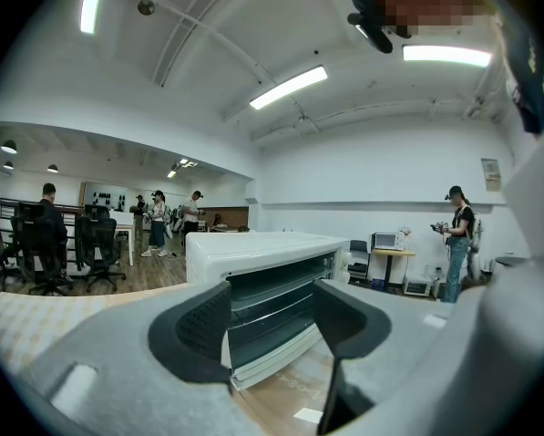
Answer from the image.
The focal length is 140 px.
The surface at column 202, row 126 lies at a distance from the surface at column 348, row 208 of about 11.0ft.
Looking at the surface at column 324, row 189 and the surface at column 242, row 138, the one further back is the surface at column 242, row 138.
Between the surface at column 348, row 208 and the surface at column 298, row 193, the object deeper in the scene is the surface at column 298, row 193.
Looking through the camera, the surface at column 301, row 159 is about 9.6ft away.
The z-distance from the camera to the surface at column 288, row 117 is 8.4ft.
Looking through the camera, the surface at column 202, row 126 is about 7.7ft away.
The distance from the surface at column 324, row 189 to the surface at column 242, row 138 is 7.8ft.
